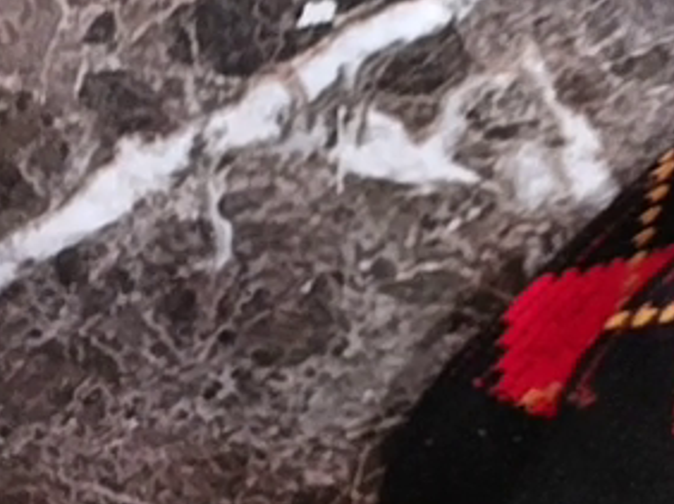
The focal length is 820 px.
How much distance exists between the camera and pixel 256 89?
0.354 feet

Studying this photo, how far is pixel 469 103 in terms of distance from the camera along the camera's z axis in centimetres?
11.4

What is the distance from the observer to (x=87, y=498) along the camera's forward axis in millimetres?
105

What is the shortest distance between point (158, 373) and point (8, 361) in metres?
0.020

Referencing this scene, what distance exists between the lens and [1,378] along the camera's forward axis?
102mm

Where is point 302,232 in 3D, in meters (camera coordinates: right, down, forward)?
(-0.005, -0.003, 0.110)

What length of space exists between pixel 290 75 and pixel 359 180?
1.7 cm

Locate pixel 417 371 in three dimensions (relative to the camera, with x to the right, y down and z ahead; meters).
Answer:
(0.011, 0.017, 0.114)

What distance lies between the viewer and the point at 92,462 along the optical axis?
10.5 centimetres

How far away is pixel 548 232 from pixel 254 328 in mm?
45

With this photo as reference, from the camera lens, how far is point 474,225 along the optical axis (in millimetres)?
115

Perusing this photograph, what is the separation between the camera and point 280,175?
10.9 cm

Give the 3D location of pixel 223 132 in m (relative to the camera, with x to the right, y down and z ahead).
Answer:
(-0.015, -0.016, 0.107)

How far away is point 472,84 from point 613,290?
0.035 meters

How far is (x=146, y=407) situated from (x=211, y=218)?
0.086ft

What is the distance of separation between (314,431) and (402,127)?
0.043 metres

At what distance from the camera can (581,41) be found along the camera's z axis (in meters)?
0.117

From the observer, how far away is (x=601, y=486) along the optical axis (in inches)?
3.77
